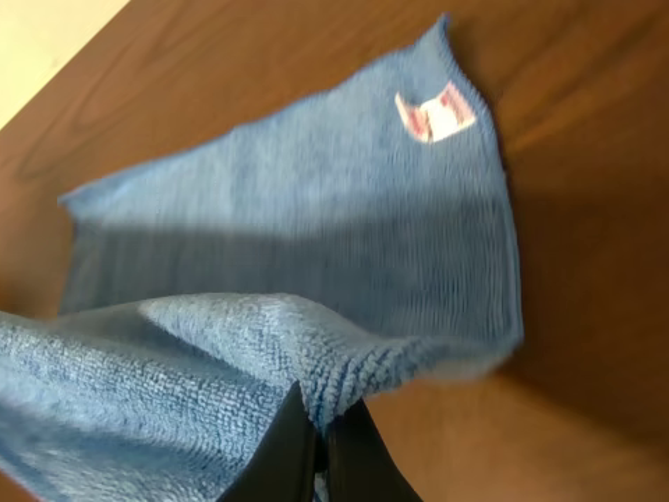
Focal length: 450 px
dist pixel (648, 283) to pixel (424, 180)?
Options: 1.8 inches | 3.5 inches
3.5 inches
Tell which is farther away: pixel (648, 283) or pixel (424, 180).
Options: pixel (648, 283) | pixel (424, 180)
pixel (424, 180)
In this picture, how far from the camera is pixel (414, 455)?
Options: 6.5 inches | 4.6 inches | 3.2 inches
6.5 inches
